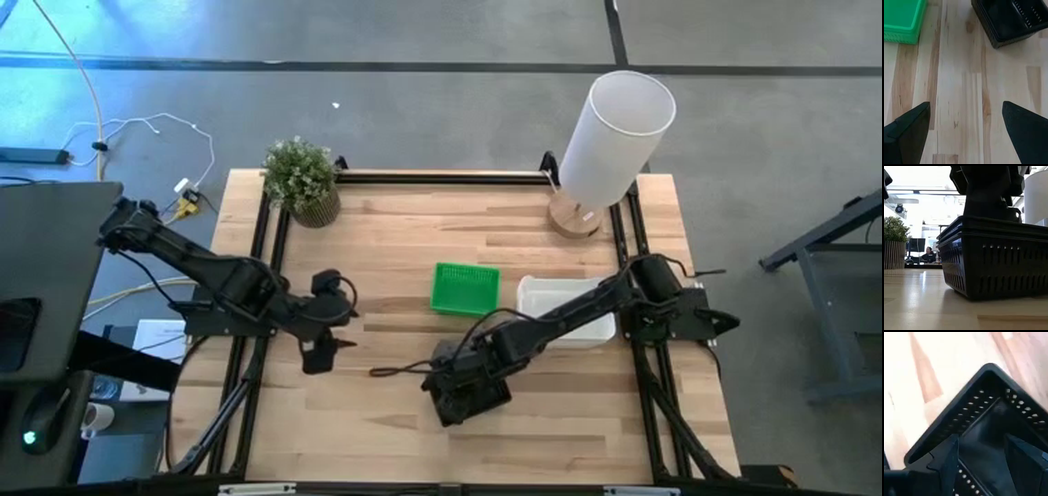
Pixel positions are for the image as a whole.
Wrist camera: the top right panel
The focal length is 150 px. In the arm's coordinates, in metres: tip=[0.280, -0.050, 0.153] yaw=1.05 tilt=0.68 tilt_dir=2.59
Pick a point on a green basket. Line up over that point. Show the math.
Green basket: pixel (888, 18)
Spot straight below the gripper: (959, 123)
Gap right in the image ≈ -0.158 m
Gap up in the image ≈ 0.232 m
Image right, in the arm's axes = (cos(yaw), sin(yaw)) = (cos(1.05), sin(1.05)) = (0.498, 0.867)
Image up, in the arm's axes = (-sin(yaw), cos(yaw)) = (-0.867, 0.498)
Move = gap right * image right + gap up * image up = -0.158 * (0.498, 0.867) + 0.232 * (-0.867, 0.498) = (-0.280, -0.021) m
New position = tip + move = (0.280, -0.050) + (-0.280, -0.021) = (0.000, -0.071) m
Length of the move = sqrt((-0.280)^2 + (-0.021)^2) = 0.281 m
Lined up before moving (within 0.02 m)? 0.281 >= 0.02, so no
